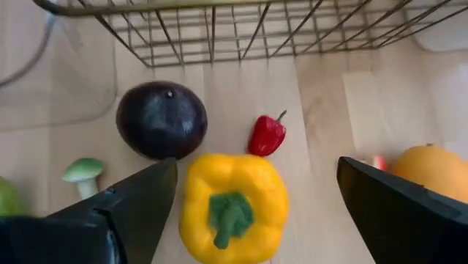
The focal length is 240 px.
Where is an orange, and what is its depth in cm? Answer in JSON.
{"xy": [431, 170], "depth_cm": 18.9}
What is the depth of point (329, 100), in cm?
23.8
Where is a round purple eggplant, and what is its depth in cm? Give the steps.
Location: (161, 119)
Edge pixels: (115, 120), (207, 120)
Size in pixels = 207 − 115 = 92 px
True size ≈ 6.7 cm
Distance = focal length × true size / size in pixels = 240 × 6.7 / 92 = 17.5 cm
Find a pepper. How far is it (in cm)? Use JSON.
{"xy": [233, 205], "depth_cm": 14.1}
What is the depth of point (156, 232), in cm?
8.7
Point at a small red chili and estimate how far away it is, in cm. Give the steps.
Location: (267, 135)
Edge pixels: (253, 127), (284, 137)
Size in pixels = √((284 − 253)² + (137 − 127)²) = 33 px
True size ≈ 2.8 cm
Distance = focal length × true size / size in pixels = 240 × 2.8 / 33 = 20.4 cm
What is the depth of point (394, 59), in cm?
25.2
